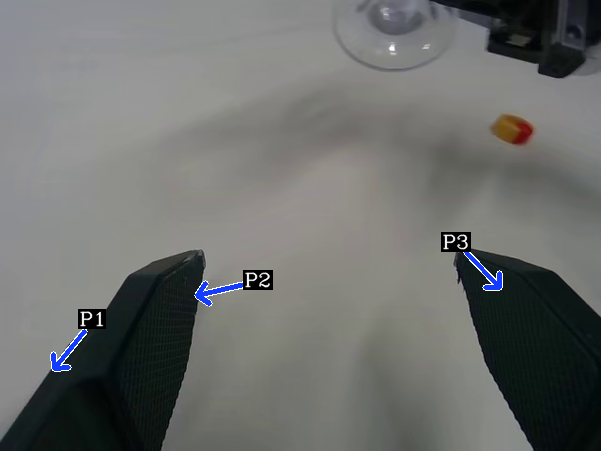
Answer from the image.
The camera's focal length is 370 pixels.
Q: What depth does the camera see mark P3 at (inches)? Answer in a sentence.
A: The estimated depth of mark P3 from the camera is 3.2 inches.
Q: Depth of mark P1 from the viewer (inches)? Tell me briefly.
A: The depth of mark P1 is 2.3 inches.
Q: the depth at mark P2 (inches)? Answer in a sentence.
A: From the look of it, mark P2 is 3.8 inches from the camera.
